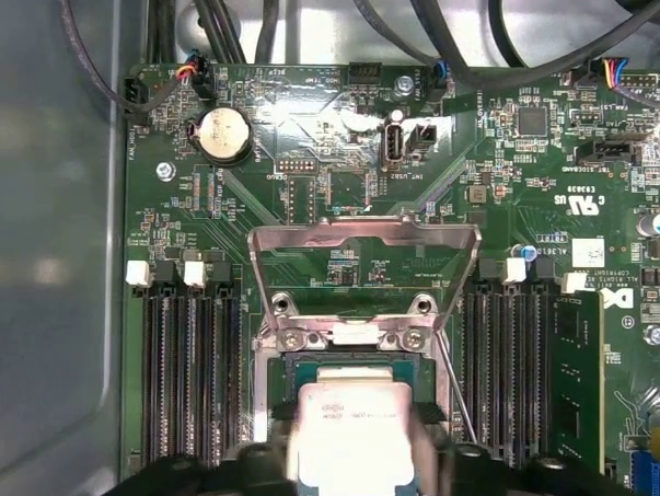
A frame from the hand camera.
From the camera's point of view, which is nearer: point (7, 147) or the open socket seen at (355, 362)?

point (7, 147)

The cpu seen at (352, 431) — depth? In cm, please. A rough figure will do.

15 cm

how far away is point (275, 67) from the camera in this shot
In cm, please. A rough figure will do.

18 cm

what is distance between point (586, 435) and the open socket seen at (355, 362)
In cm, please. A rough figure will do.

8 cm

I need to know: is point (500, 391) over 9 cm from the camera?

yes

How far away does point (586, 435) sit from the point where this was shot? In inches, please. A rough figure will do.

6 in

